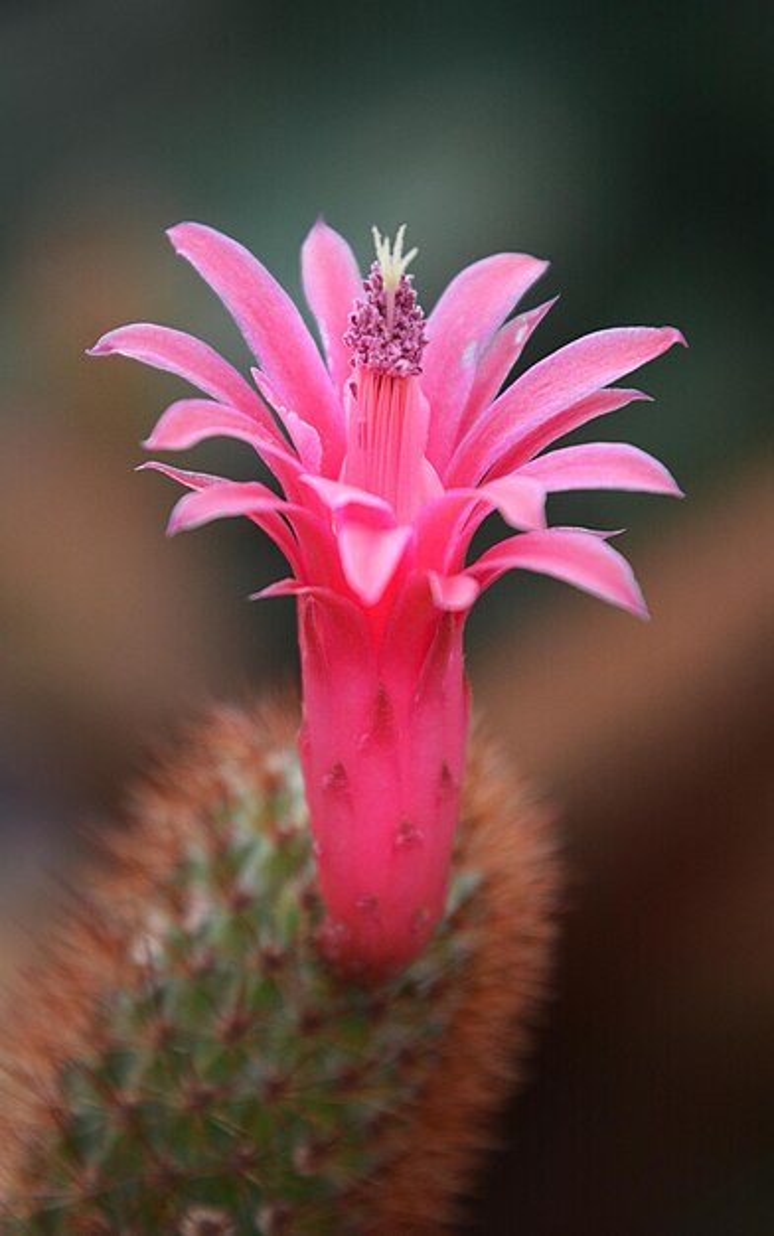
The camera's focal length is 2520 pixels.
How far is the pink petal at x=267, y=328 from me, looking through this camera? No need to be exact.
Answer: It's about 202 millimetres away.
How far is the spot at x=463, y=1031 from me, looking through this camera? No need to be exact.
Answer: It's about 235 millimetres away.
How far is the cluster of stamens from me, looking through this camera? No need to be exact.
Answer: It's about 196 millimetres away.
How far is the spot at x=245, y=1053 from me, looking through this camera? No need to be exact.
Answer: It's about 226 millimetres away.
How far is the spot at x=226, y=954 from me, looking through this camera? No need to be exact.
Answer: It's about 231 millimetres away.
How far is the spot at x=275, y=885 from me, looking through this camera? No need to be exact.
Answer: It's about 233 millimetres away.
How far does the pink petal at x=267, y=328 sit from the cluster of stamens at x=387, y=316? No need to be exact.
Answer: Roughly 11 millimetres.
